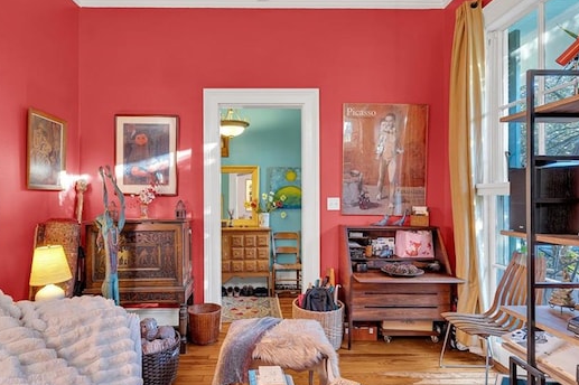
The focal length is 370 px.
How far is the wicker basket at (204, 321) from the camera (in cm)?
316.2
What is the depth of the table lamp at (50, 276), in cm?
246.9
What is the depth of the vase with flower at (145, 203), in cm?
335.0
